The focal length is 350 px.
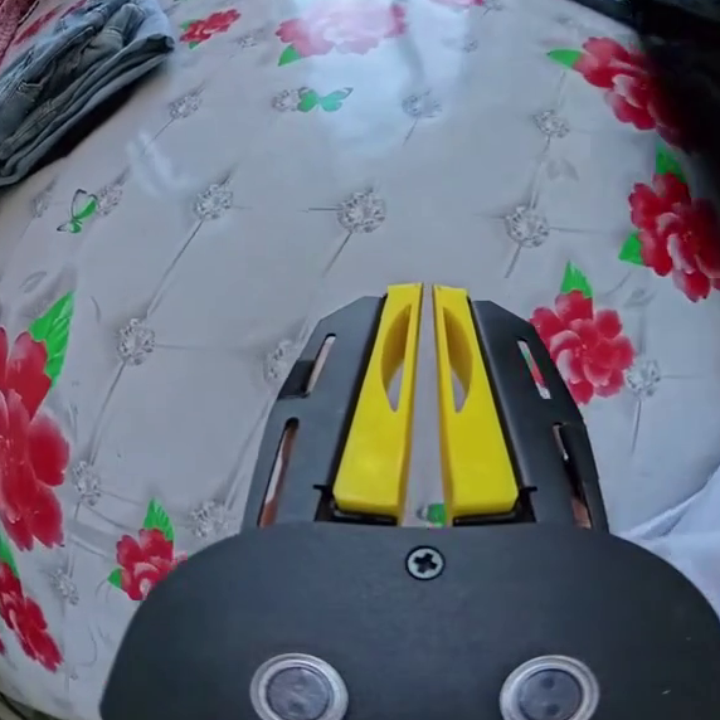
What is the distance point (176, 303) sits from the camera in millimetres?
247

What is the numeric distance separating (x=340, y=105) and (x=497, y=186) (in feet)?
0.532

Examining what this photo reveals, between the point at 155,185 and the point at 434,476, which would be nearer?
the point at 434,476

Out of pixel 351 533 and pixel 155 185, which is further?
pixel 155 185

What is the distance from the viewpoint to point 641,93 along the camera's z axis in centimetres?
23.9

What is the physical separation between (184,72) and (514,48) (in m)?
0.384

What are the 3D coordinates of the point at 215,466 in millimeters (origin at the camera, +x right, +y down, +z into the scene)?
(-97, 73, 229)

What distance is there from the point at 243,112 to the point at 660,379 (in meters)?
0.427

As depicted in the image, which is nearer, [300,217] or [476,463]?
[476,463]

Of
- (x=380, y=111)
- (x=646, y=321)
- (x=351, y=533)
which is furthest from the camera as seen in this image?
(x=380, y=111)

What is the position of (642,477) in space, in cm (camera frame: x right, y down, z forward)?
(19.3, 9.6, 19.5)

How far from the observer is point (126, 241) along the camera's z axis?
10.27 inches

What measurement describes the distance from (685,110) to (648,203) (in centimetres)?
19.4

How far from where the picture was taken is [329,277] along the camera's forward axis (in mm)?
240

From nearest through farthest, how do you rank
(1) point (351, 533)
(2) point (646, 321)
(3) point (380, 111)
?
1. (1) point (351, 533)
2. (2) point (646, 321)
3. (3) point (380, 111)

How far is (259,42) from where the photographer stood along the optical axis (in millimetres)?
294

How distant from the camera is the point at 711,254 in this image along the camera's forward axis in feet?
0.685

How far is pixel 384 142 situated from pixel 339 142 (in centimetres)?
3.8

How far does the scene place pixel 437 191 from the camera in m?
0.243

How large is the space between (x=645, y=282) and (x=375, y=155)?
0.246 m

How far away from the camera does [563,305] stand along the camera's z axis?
0.221 meters

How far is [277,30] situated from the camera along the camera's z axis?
0.296 m

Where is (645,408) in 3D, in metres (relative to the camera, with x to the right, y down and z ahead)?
(0.201, 0.045, 0.202)
